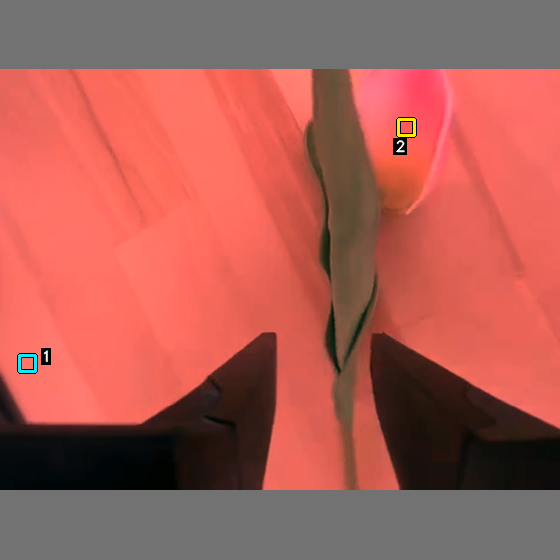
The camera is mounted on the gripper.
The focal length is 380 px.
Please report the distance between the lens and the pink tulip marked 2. 104 millimeters
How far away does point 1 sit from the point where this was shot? 190 millimeters
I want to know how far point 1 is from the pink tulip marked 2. 200 millimeters
